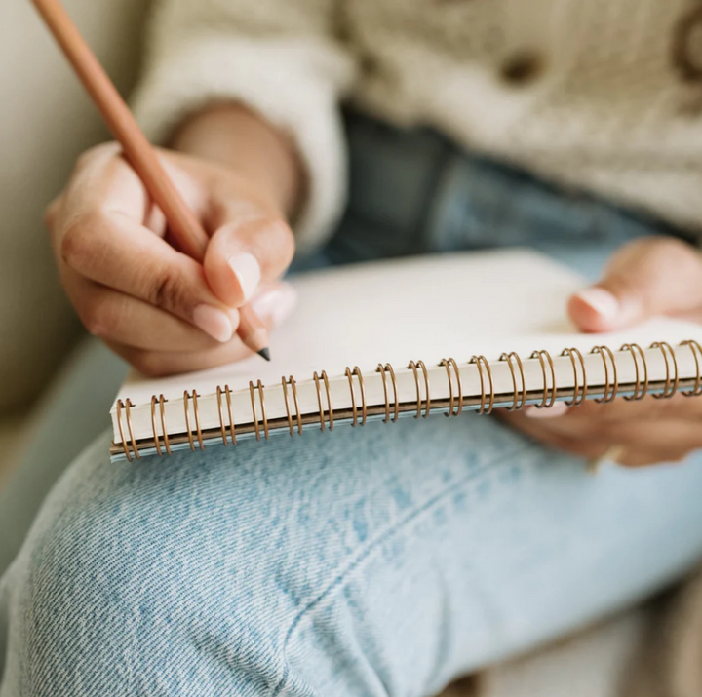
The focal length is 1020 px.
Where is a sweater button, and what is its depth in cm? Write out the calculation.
Position in the image: (522, 68)
Edges: (501, 76), (542, 59)
Apparent size = √((542 - 501)² + (76 - 59)²) = 44 px
Physical size ≈ 2.0 cm
Depth = focal length × physical size / apparent size = 1020 × 2.0 / 44 = 46.4 cm
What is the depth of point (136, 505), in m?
0.311
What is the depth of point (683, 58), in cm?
42.0
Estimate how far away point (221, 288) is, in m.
0.295
